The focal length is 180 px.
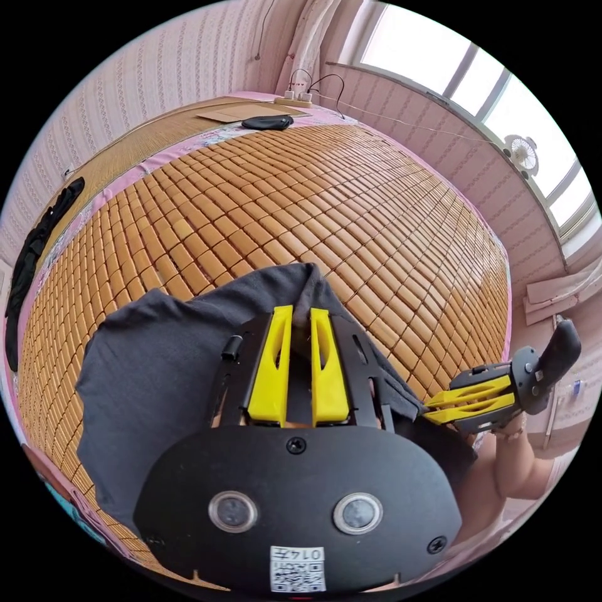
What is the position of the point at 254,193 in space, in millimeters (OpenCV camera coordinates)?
(-74, -169, 226)

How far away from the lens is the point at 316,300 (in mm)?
182

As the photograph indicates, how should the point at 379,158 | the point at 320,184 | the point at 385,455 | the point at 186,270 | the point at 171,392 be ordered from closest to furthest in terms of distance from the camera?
the point at 385,455 → the point at 171,392 → the point at 186,270 → the point at 320,184 → the point at 379,158

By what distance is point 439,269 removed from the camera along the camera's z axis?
24.4 cm

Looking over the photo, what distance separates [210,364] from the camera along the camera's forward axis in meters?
0.145

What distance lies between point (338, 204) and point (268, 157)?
0.605 feet

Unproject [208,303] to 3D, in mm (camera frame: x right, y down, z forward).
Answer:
(-93, -4, 158)

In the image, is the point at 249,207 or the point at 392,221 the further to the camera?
the point at 392,221

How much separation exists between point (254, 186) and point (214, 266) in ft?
0.513

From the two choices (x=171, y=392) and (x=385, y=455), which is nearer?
(x=385, y=455)

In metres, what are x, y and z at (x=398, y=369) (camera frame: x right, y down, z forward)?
(0.107, 0.070, 0.175)

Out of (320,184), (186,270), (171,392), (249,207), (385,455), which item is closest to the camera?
(385,455)

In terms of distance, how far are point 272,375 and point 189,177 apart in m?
0.352

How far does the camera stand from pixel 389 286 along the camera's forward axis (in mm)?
210

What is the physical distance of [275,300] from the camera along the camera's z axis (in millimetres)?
173

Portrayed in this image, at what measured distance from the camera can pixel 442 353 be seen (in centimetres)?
19.1

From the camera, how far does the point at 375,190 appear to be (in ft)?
0.938

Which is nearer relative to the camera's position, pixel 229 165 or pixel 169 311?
pixel 169 311

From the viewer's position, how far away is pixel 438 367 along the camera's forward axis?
0.602 feet

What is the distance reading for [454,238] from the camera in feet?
0.966

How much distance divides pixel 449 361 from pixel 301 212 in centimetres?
29.4

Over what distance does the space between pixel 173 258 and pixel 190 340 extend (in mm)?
104

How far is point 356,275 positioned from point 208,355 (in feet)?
0.600
